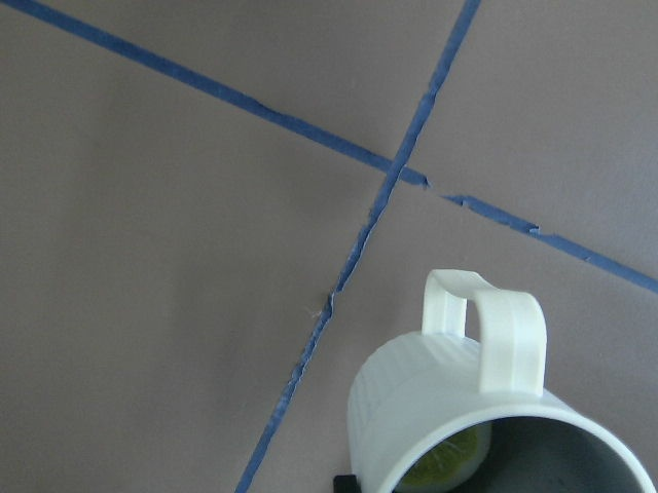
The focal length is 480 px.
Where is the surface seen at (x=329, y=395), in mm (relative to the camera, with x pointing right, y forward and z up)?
(0, 391, -120)

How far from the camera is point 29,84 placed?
1.016 feet

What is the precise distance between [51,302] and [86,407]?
0.291 feet

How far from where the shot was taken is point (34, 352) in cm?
35.7

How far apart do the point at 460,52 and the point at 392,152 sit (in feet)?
0.268

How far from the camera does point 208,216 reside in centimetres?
34.3

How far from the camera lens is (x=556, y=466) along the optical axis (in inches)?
6.50

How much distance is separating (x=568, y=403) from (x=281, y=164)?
32.1 centimetres

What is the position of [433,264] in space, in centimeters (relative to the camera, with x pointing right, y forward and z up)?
(8.0, 37.1, -1.2)

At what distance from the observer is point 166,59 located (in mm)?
314

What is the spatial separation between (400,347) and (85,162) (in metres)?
0.255

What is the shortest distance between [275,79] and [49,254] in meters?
0.201

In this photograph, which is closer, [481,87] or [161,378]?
[481,87]

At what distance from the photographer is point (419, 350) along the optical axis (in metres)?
0.183

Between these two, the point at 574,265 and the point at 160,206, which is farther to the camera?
the point at 574,265

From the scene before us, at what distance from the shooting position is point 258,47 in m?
0.318

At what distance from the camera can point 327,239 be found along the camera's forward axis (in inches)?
14.05

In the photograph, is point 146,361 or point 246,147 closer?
point 246,147

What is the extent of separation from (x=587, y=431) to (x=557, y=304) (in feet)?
0.835

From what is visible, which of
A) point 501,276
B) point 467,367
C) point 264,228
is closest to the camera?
point 467,367

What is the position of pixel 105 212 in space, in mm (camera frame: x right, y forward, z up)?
(-157, 335, 26)

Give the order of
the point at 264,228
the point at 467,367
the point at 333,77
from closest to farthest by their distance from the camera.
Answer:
1. the point at 467,367
2. the point at 333,77
3. the point at 264,228

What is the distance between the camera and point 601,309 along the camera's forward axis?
39.6cm
